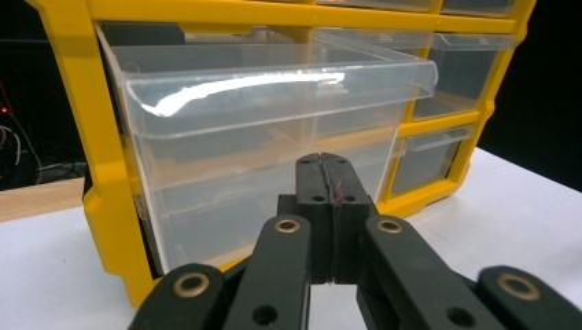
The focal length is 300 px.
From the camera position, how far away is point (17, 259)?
0.867ft

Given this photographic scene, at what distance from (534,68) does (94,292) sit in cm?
150.1

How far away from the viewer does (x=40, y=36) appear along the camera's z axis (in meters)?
0.83

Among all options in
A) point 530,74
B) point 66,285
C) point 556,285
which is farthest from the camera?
point 530,74

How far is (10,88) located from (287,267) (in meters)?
1.99

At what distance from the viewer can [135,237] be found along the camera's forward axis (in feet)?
0.61

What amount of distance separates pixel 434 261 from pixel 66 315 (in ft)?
0.90

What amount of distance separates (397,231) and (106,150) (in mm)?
152

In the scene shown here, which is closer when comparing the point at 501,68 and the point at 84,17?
the point at 84,17

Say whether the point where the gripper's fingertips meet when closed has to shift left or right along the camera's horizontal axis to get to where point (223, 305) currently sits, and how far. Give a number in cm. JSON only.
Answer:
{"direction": "left", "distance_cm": 2.3}

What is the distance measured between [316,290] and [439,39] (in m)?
0.24

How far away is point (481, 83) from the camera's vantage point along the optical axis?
320mm

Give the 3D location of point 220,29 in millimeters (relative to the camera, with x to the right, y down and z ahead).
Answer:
(-39, -74, 162)

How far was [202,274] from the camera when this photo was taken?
60 millimetres

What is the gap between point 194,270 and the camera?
2.41 inches

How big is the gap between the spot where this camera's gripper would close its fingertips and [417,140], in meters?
0.23

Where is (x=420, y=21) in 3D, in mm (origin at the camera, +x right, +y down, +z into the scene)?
(100, -112, 230)

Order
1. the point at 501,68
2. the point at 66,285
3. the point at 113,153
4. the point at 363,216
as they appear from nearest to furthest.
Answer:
the point at 363,216 < the point at 113,153 < the point at 66,285 < the point at 501,68

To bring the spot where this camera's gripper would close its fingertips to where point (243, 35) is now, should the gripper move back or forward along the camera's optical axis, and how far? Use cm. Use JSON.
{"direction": "forward", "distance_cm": 6.7}

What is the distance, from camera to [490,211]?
0.38m

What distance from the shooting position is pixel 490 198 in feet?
1.33

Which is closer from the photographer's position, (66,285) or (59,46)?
(59,46)

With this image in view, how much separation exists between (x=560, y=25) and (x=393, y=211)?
1244 mm

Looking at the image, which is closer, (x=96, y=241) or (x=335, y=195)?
(x=335, y=195)

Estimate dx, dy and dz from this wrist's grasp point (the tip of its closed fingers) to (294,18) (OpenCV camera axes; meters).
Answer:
(-0.008, -0.095, 0.065)

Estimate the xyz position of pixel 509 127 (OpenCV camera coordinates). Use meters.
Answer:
(0.932, -0.163, 1.260)

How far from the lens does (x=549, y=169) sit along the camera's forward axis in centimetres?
118.7
